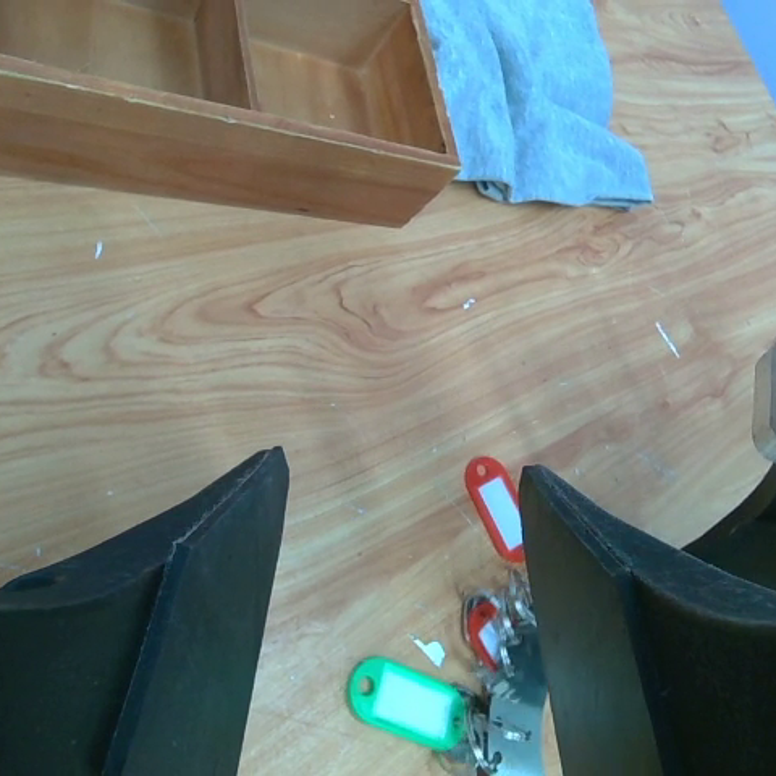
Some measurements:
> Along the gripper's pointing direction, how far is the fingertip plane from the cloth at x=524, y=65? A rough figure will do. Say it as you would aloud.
eleven inches
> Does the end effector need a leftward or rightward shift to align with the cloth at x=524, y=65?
right
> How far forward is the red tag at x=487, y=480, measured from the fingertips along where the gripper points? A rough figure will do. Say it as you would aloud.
three inches
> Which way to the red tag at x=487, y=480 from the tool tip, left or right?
right
